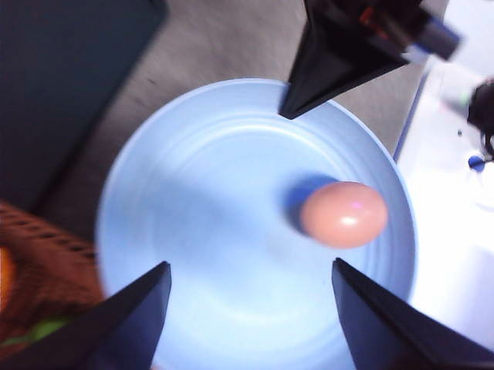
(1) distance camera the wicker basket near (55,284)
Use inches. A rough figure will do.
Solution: 11 in
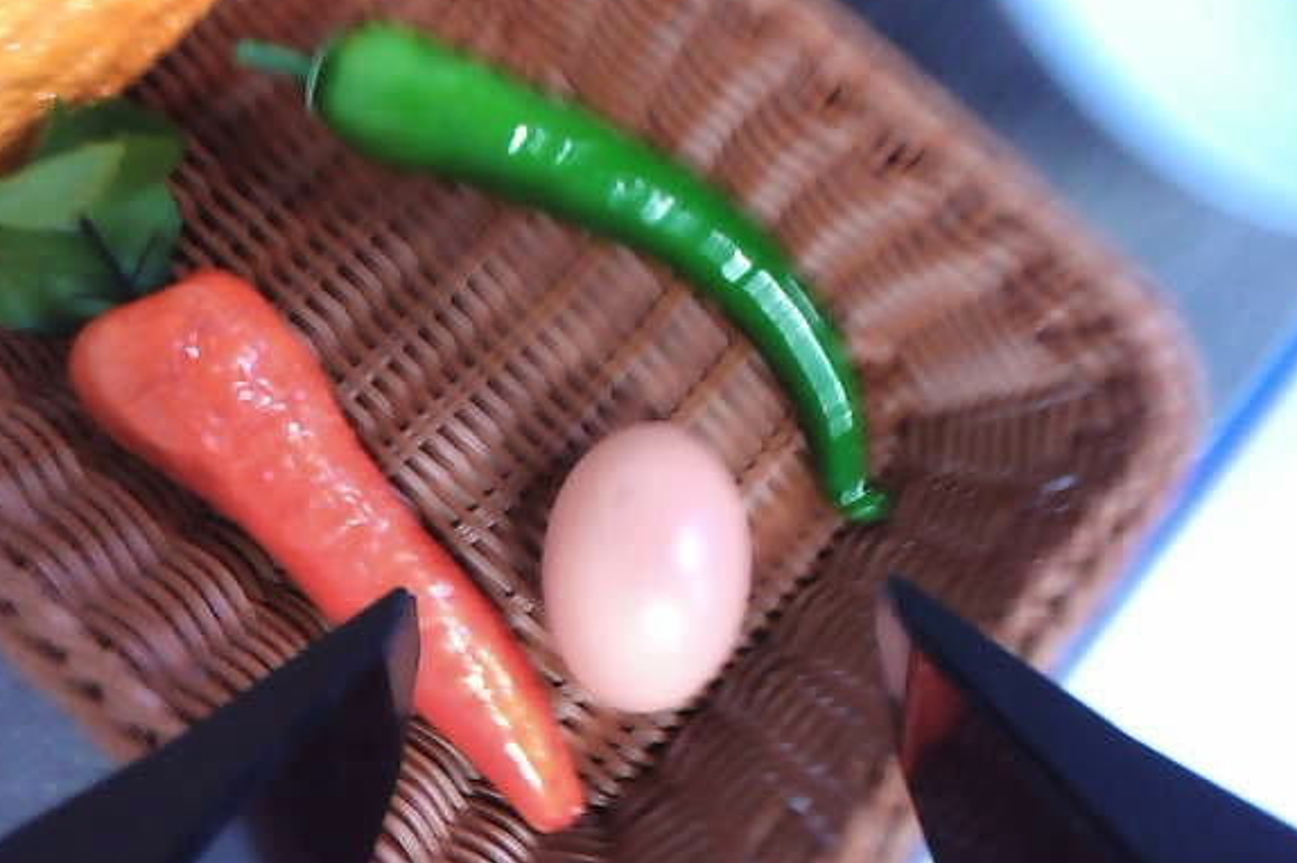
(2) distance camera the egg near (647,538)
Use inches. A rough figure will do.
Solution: 8 in
